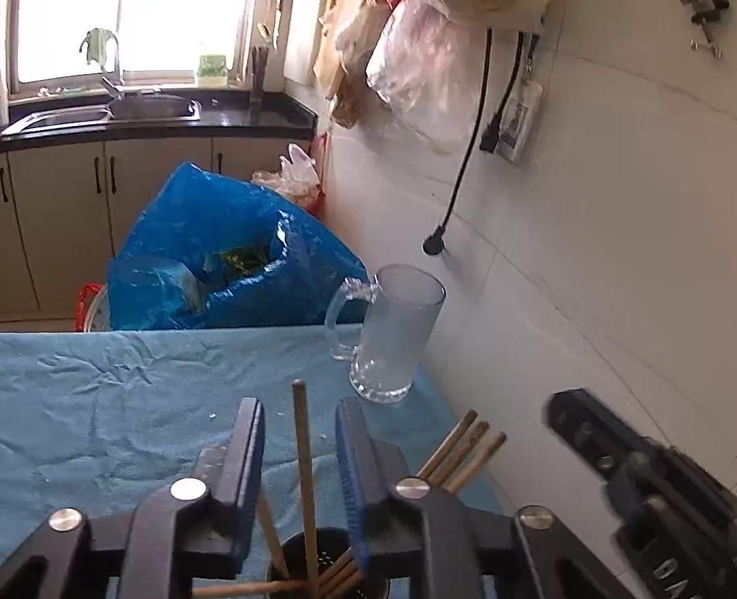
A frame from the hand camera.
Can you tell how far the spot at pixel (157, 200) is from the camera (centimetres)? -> 62.1 centimetres
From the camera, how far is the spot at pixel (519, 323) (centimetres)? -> 54.5 centimetres
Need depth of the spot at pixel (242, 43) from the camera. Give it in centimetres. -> 151.5 centimetres
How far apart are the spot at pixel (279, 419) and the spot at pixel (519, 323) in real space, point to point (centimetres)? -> 34.3 centimetres
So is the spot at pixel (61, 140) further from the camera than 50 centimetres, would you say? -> yes
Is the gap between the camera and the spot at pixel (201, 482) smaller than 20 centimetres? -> yes
